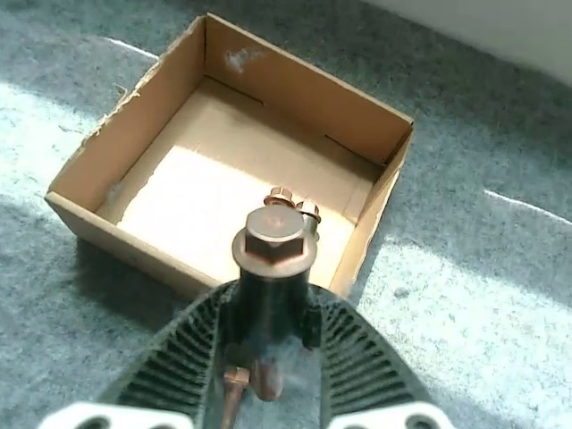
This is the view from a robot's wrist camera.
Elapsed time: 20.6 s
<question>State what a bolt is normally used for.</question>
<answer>A bolt is normally used to fasten parts together.</answer>
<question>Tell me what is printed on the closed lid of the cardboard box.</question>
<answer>The box is open, with no lid visible.</answer>
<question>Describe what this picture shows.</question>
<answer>A gripper holds a hex-headed bolt above a bluish-grey surface, with an open cardboard box holding more bolts just beyond it and another bolt lying outside the box.</answer>
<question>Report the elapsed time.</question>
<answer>20.6 s</answer>
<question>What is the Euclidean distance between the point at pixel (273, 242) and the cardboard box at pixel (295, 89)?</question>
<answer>21 cm</answer>
